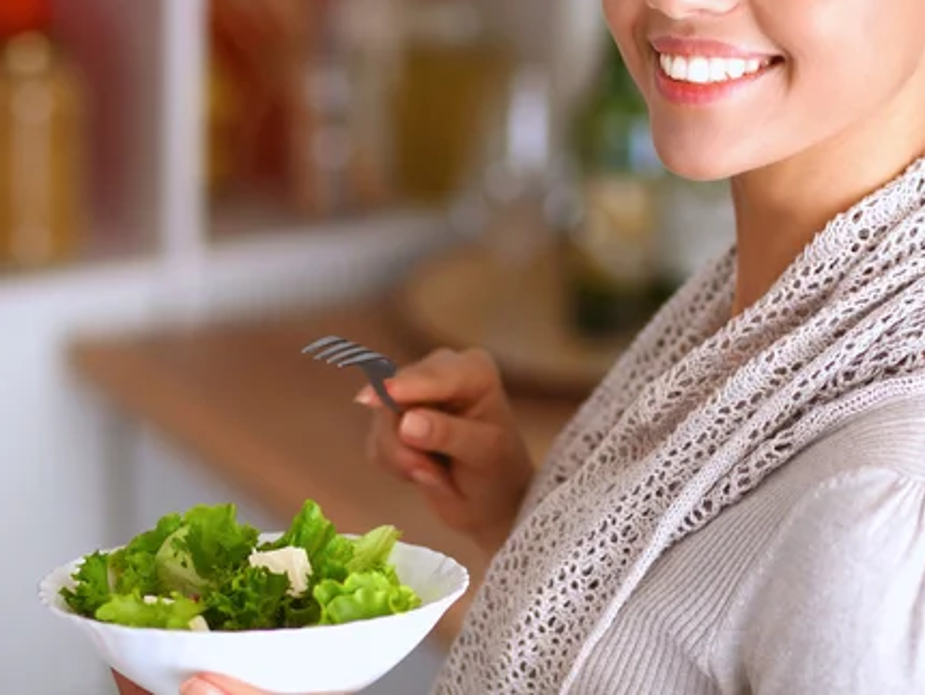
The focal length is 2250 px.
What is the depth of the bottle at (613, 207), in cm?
223.8
